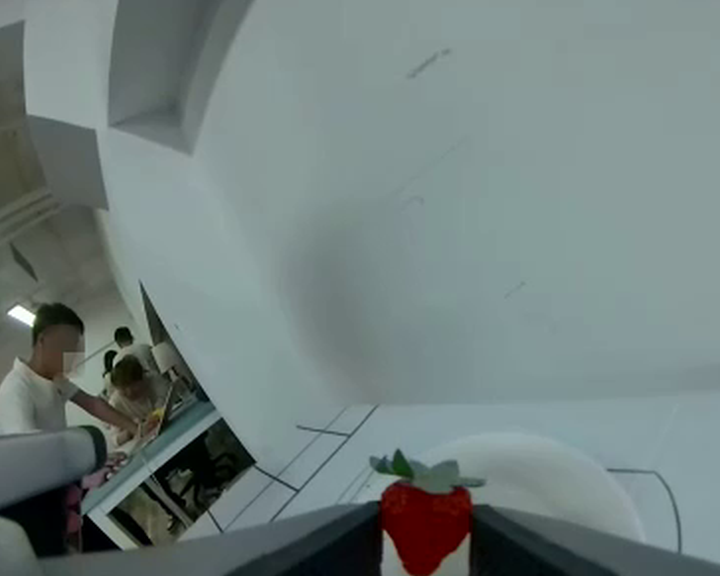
depth from camera for the strawberry at [426, 523]
Measure in centimetres. Return JSON. -> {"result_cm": 8.3}
Who is nearer to the camera, the spot at pixel [311, 505] or the spot at pixel [335, 96]? Return JSON. -> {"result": "spot at pixel [311, 505]"}
Guess how far the spot at pixel [372, 307] is from the lens. Measure in centimetres. Return JSON. -> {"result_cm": 44.1}
From where this photo was taken, how far away is the spot at pixel [264, 228] in centimetres? Return JSON. -> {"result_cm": 57.6}
Judging from the image, how far is the spot at pixel [552, 363] from the strawberry at [426, 523] in centimetres? Return JSON. -> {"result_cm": 25.2}
